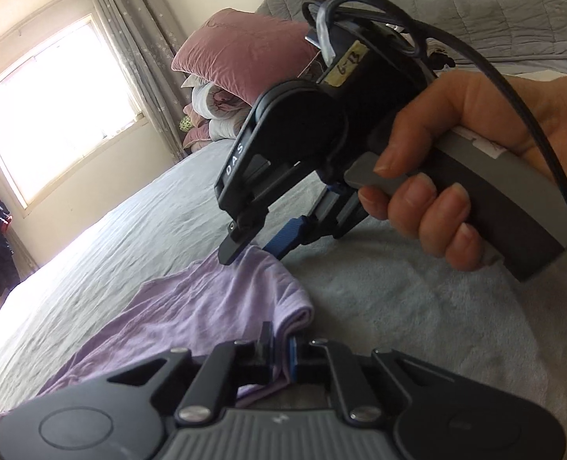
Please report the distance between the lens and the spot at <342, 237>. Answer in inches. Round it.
About 9in from the camera.
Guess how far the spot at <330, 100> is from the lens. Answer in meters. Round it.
Roughly 0.14m.
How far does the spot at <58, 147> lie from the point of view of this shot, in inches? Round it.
The depth is 80in.
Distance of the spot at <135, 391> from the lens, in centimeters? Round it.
Its depth is about 6cm.
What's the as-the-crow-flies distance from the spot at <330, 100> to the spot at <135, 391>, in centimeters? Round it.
Roughly 15cm in a straight line.
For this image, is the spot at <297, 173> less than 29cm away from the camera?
Yes.
